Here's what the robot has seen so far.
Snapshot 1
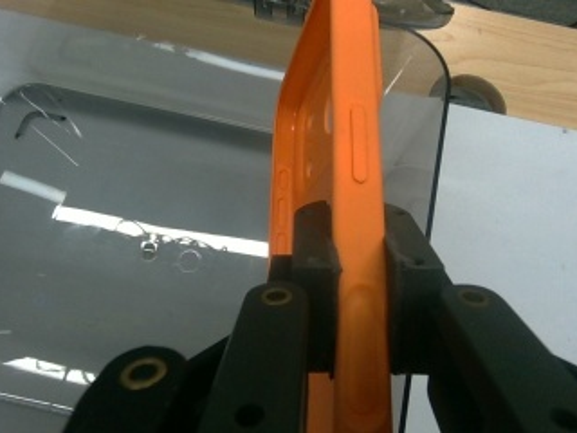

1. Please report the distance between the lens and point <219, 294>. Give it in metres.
0.206
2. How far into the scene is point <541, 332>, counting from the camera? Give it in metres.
0.200
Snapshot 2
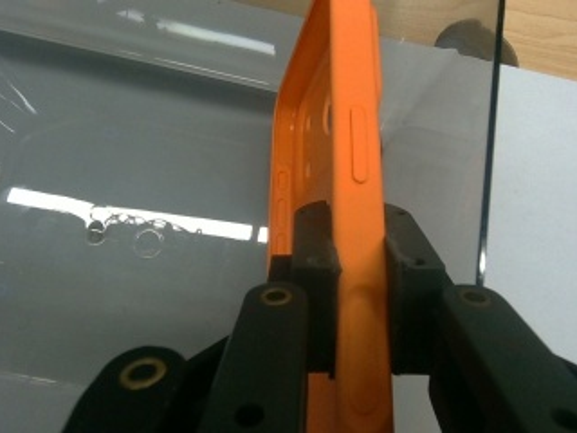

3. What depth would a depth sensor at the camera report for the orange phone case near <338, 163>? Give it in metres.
0.087
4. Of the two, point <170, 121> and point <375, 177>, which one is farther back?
point <170, 121>
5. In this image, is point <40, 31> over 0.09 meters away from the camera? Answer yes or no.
yes
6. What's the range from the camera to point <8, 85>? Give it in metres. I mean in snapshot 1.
0.240
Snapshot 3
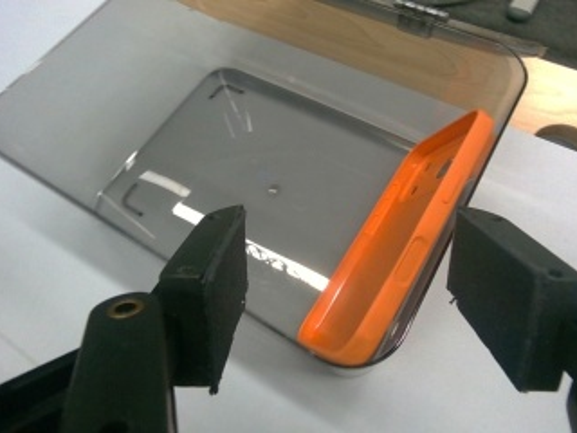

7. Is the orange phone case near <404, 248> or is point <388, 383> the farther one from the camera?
point <388, 383>
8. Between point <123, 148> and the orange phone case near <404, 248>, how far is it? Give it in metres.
0.236
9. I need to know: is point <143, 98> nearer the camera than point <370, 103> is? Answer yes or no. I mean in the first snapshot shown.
no
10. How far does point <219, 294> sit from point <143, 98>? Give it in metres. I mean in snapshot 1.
0.126
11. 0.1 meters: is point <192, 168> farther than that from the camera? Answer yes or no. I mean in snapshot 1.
yes
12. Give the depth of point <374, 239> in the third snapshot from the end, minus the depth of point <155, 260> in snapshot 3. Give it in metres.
-0.186
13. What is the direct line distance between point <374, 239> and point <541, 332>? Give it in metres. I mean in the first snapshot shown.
0.176
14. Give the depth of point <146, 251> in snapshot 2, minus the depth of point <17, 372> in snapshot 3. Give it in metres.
-0.080
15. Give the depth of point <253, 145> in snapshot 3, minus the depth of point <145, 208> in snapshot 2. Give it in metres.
0.124
